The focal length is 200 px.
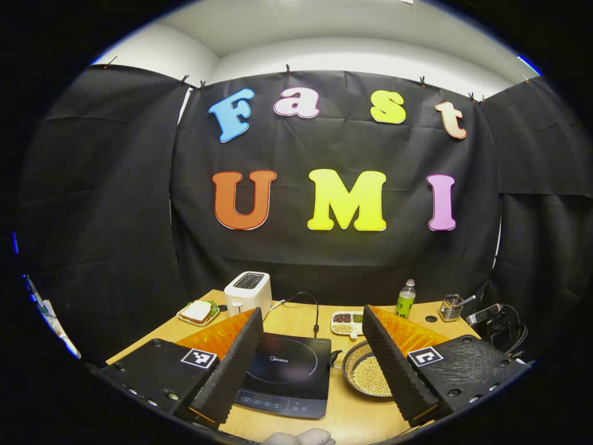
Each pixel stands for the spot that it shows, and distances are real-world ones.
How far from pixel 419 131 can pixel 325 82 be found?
1.943 ft

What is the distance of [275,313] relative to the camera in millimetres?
721

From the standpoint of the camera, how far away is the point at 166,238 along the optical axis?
83.6 cm

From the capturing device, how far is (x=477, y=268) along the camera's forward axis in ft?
2.264

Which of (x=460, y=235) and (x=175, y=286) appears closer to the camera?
(x=460, y=235)

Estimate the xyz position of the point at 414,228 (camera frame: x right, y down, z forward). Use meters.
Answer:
(0.539, 0.030, 0.787)

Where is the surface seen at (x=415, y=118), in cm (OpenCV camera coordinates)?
(61.6, -63.8, 77.3)

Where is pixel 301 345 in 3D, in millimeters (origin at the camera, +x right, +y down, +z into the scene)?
(5, 404, 467)

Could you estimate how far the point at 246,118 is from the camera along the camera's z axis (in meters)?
0.876

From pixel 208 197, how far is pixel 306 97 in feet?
2.505

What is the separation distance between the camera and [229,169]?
899 mm

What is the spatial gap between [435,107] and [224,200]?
1314mm

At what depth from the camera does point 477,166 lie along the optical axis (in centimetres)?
70.0

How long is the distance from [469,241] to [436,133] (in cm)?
68.7

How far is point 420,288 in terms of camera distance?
2.528 ft

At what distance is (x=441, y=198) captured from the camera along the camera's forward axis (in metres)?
0.756

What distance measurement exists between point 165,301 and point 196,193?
2.141ft

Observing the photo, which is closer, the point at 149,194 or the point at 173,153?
the point at 149,194

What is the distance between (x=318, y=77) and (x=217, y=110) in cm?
60.6

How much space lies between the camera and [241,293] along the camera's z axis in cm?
59.6
